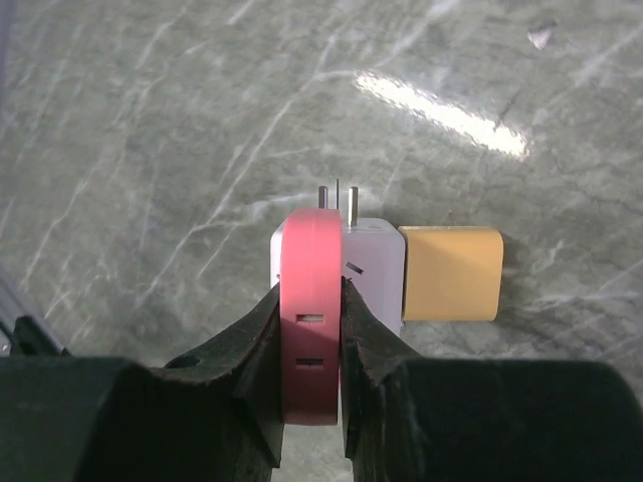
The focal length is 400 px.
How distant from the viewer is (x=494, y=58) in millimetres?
190

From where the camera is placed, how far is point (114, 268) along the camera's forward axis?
0.36 m

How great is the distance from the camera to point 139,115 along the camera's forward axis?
1.073 ft

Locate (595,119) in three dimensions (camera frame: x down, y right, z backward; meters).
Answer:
(-0.052, 0.117, -0.172)

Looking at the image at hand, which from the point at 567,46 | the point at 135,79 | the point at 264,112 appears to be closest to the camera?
the point at 567,46

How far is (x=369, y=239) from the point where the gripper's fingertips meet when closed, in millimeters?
37

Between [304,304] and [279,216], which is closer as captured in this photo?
[304,304]

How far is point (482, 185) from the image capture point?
0.20 meters

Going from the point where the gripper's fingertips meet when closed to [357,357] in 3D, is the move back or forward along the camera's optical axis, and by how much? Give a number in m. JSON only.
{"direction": "back", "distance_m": 0.073}

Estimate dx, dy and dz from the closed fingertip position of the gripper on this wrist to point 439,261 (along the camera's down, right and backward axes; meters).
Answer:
(-0.008, 0.055, -0.029)

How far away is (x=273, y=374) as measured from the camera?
0.10 metres

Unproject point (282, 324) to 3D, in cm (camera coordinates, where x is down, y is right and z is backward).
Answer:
(2.3, -1.2, -10.7)

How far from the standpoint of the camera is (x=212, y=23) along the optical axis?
27.8cm

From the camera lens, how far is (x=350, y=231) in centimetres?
17.8

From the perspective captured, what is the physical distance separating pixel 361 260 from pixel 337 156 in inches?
3.48

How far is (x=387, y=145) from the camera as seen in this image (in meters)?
0.22

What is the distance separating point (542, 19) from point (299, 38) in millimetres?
135

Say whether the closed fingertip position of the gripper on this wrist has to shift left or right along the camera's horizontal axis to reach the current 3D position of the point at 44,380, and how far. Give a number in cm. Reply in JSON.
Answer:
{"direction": "left", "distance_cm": 1.9}

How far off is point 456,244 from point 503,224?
0.03 metres

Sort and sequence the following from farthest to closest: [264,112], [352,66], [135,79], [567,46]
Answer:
[135,79] > [264,112] > [352,66] > [567,46]

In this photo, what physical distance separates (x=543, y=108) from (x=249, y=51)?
18.5 centimetres

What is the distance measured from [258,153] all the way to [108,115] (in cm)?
17.8

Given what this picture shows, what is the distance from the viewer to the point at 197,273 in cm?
30.7

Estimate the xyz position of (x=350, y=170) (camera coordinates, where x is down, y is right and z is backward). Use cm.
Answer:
(-4.1, 1.3, -23.4)

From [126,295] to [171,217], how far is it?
9.9cm

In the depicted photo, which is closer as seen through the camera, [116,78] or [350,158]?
[350,158]

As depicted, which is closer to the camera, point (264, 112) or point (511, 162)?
point (511, 162)
